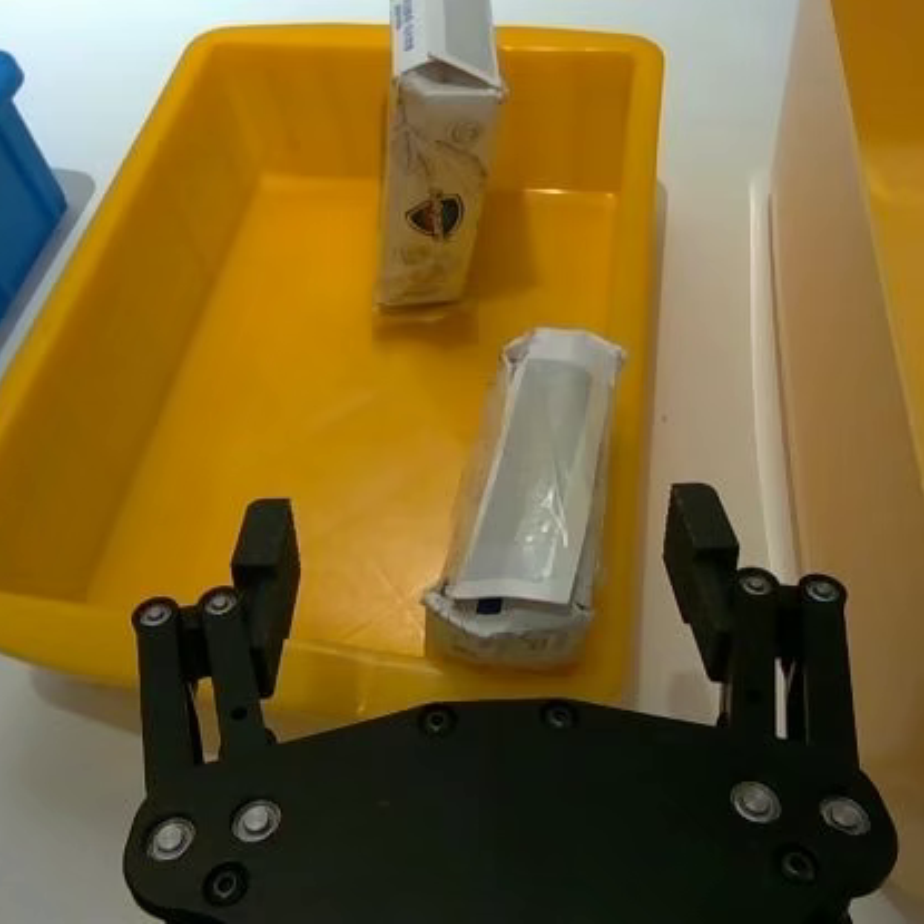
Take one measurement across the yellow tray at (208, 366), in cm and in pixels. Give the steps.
True size: about 17.5 cm
Opposite edges: (21, 350), (645, 387)
Apparent size = sqrt((645 - 21)^2 + (387 - 350)^2) = 625 px
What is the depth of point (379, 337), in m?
0.329
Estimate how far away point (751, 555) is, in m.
0.278
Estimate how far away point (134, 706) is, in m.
0.264
